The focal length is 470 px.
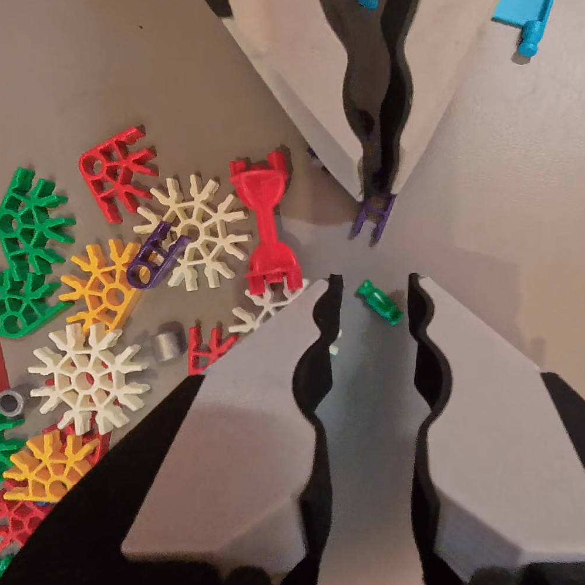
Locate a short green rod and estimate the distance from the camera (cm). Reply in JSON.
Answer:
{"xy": [379, 301], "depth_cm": 15.8}

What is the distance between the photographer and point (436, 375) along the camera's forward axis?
95 mm

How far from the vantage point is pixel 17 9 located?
0.181 metres

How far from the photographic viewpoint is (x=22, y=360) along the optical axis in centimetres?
18.6

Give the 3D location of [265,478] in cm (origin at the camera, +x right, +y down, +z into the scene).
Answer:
(-0.3, 2.9, 7.2)

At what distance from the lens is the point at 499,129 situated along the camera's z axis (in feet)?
0.502

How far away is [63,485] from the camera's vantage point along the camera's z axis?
0.177m

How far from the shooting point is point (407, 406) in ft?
0.530

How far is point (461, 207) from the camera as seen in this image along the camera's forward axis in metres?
0.156

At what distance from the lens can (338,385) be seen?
0.166 meters
